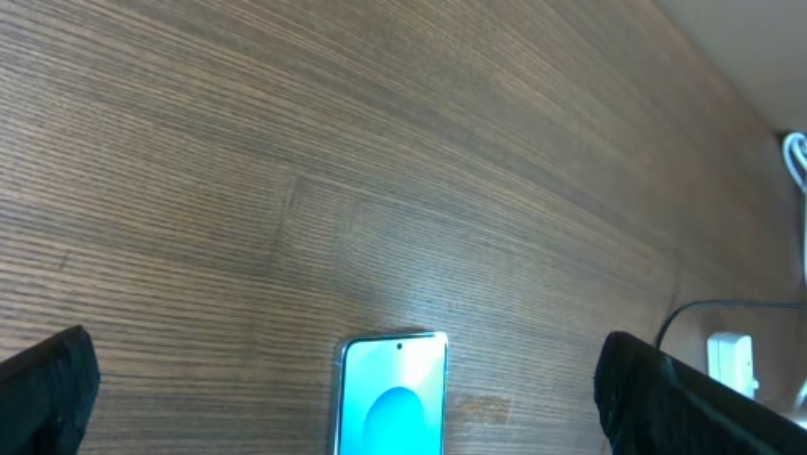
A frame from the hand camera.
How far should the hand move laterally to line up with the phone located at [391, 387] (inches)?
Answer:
0.7 inches right
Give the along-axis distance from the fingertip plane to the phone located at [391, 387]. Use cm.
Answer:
Approx. 11.7 centimeters
